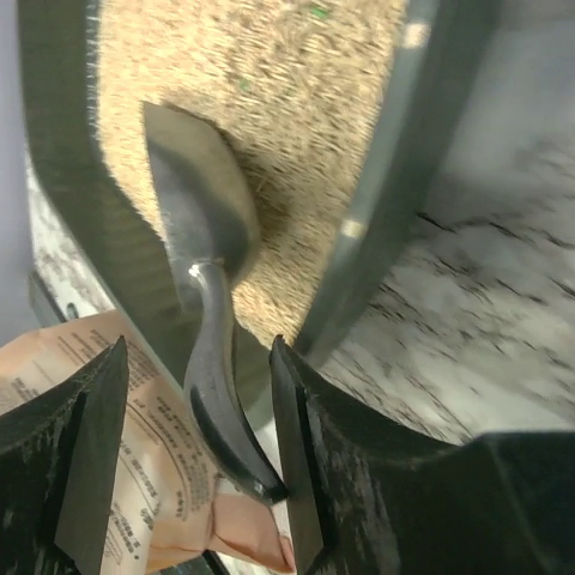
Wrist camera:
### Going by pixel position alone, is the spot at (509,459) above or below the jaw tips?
Below

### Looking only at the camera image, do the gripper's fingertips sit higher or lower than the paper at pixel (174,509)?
Higher

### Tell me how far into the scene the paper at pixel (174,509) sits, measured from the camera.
26.6 cm

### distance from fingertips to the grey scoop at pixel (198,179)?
8.4 cm

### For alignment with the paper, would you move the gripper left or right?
Left

